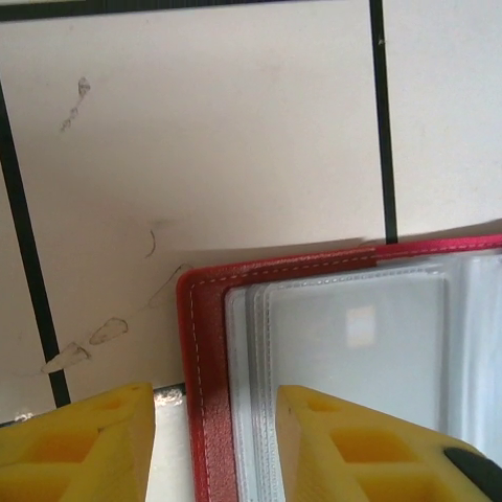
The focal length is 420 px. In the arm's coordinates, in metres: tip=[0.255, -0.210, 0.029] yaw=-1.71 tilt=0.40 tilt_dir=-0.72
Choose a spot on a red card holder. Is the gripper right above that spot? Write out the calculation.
Red card holder: at (203, 288)
Spot straight below the gripper: (200, 372)
Offset right in the image: about 0.002 m
Offset up in the image: about 0.023 m
Image right, in the arm's axes = (cos(yaw), sin(yaw)) = (cos(-1.71), sin(-1.71)) = (-0.139, -0.990)
Image up, in the arm's axes = (-sin(yaw), cos(yaw)) = (0.990, -0.139)
Move = offset right * image right + offset up * image up = 0.002 * (-0.139, -0.990) + 0.023 * (0.990, -0.139) = (0.022, -0.005) m
Target = tip + move = (0.255, -0.210) + (0.022, -0.005) = (0.277, -0.215) m
Distance to move = sqrt(0.022^2 + (-0.005)^2) = 0.023 m
Lined up (within 0.02 m)? 0.023 >= 0.02, so no
